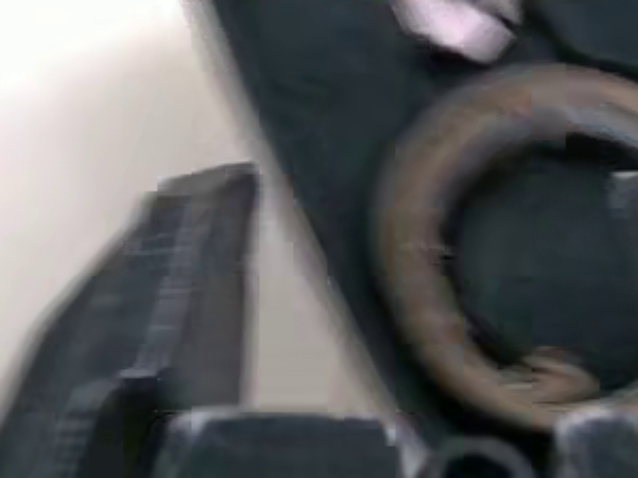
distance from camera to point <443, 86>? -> It's roughly 12.8 cm from the lens.
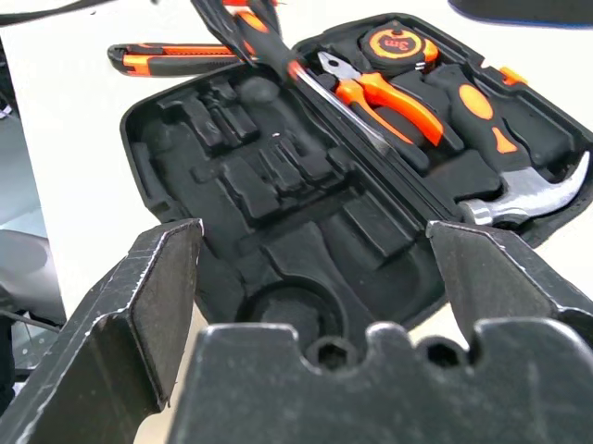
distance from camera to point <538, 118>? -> It's roughly 27.0 cm from the lens.
